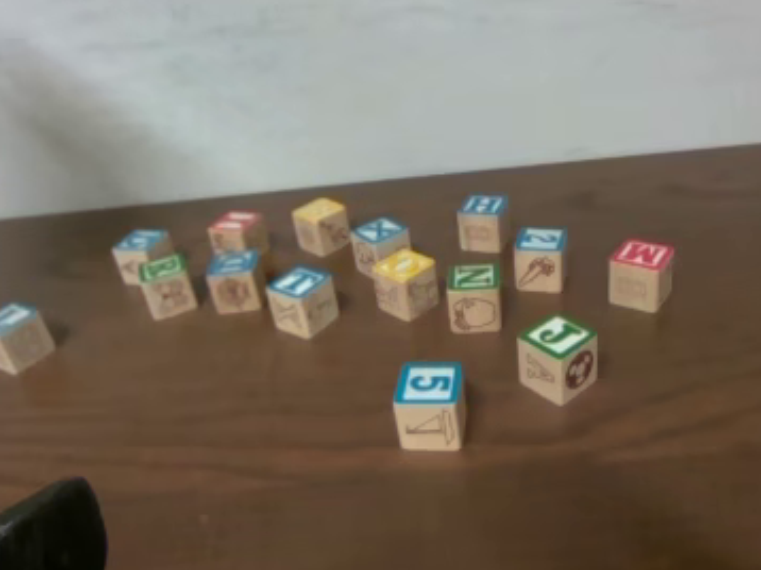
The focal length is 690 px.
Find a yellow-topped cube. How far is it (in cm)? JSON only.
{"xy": [319, 220], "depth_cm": 49.7}
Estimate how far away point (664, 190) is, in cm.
54.6
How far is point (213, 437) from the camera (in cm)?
35.7
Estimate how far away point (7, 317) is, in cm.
42.3
